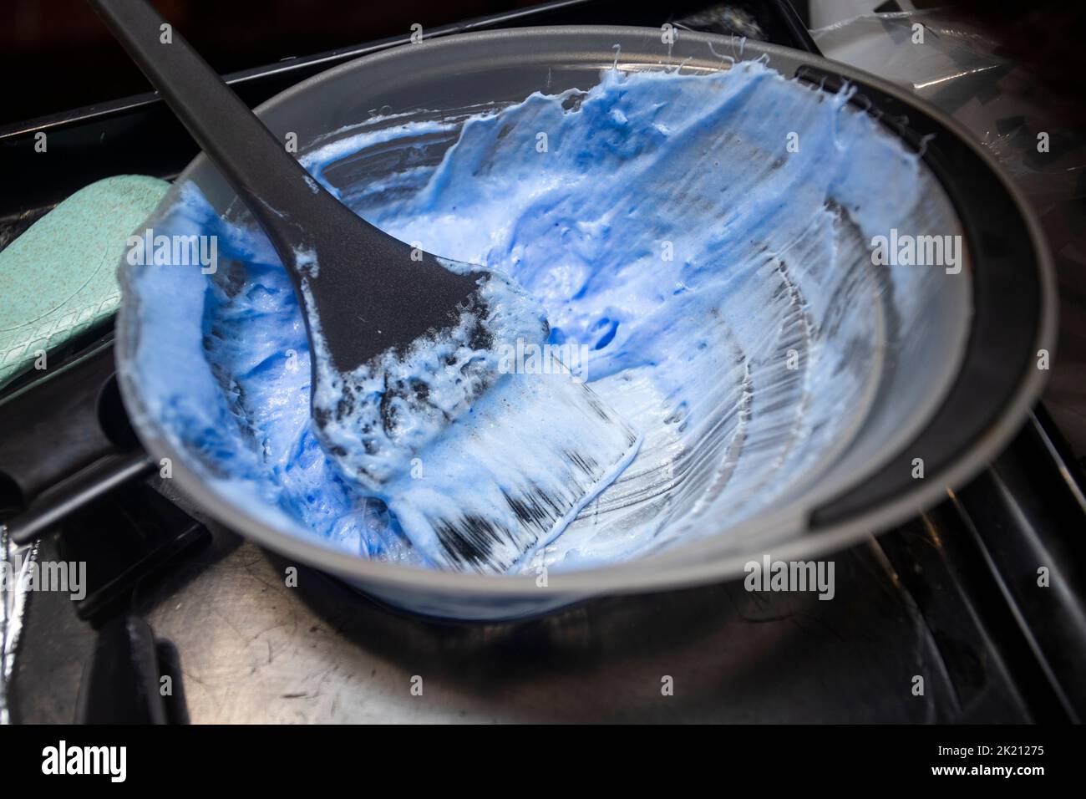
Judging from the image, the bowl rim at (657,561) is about 186 millimetres long.
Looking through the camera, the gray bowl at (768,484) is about 212 millimetres away.
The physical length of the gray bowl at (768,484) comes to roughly 220 millimetres.
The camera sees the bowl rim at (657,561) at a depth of 181 millimetres.
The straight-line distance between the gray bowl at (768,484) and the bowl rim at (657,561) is 45 millimetres.
